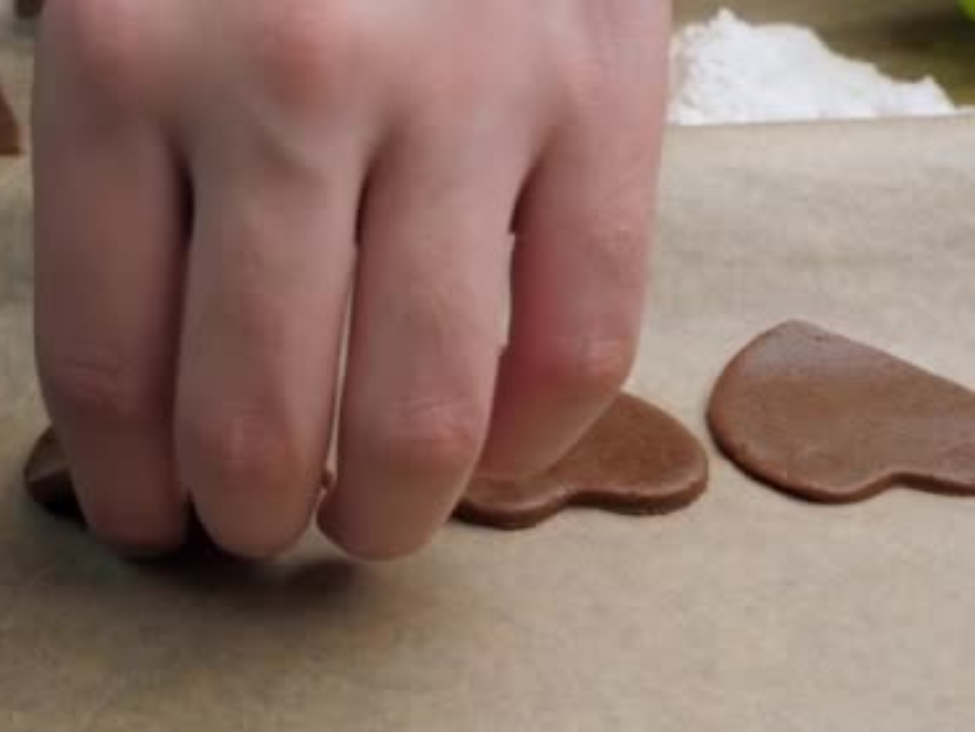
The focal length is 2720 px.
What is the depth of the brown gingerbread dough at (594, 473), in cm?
40.8
